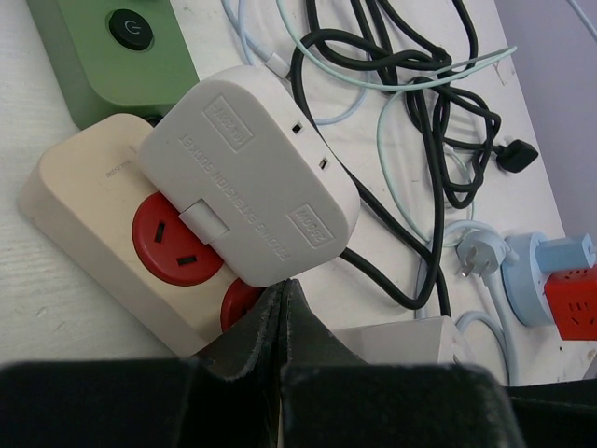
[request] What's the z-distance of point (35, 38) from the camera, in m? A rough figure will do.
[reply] 0.14
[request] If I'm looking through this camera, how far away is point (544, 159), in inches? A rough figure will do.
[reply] 24
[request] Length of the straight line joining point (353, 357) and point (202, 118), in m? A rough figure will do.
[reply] 0.07
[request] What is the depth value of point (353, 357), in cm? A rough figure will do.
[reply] 8
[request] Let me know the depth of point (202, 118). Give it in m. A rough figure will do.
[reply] 0.10
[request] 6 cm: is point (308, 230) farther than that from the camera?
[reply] Yes
